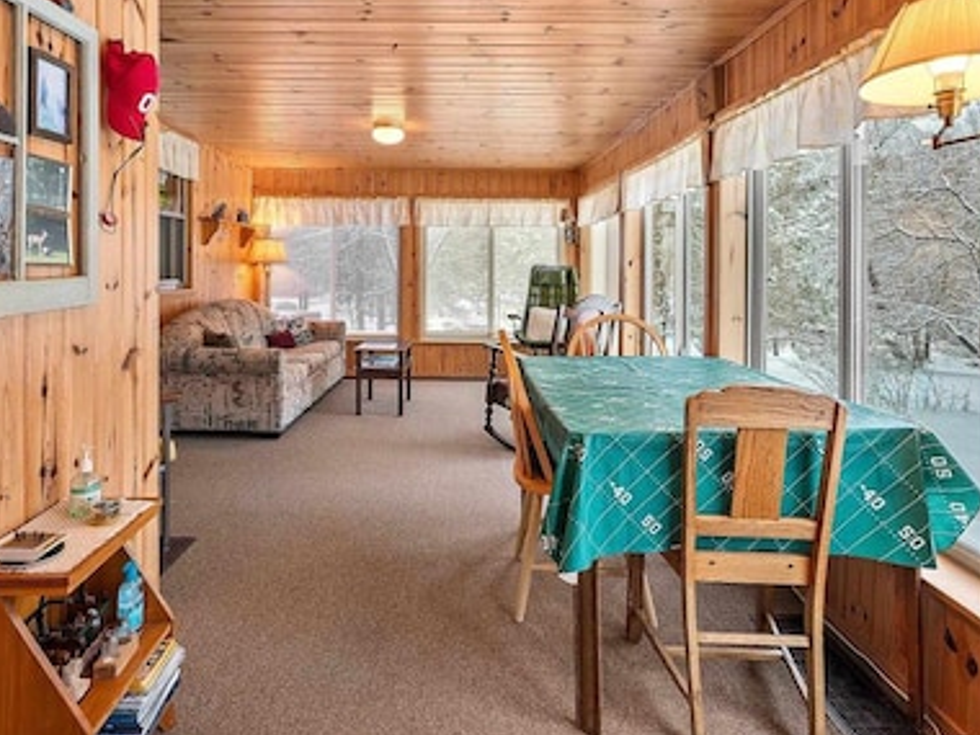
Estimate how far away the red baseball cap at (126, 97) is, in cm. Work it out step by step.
Edges: (121, 40), (121, 139)
True size: about 26.1 cm
Size in the image = 139 - 40 = 99 px
Focal length: about 690 px
Depth = focal length * true size / size in the image = 690 * 26.1 / 99 = 181.9 cm
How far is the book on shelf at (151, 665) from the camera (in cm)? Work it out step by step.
Edges: (173, 636), (128, 694)
True size: about 18.0 cm
Size in the image = sqrt((173 - 128)^2 + (694 - 636)^2) = 73 px
Depth = focal length * true size / size in the image = 690 * 18.0 / 73 = 170.1 cm
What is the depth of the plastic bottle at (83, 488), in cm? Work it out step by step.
Edges: (88, 447), (78, 519)
True size: about 16.7 cm
Size in the image = sqrt((88 - 78)^2 + (519 - 447)^2) = 73 px
Depth = focal length * true size / size in the image = 690 * 16.7 / 73 = 157.8 cm
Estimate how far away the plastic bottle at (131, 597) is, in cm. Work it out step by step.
Edges: (130, 559), (129, 635)
True size: about 19.2 cm
Size in the image = sqrt((130 - 129)^2 + (635 - 559)^2) = 76 px
Depth = focal length * true size / size in the image = 690 * 19.2 / 76 = 174.3 cm
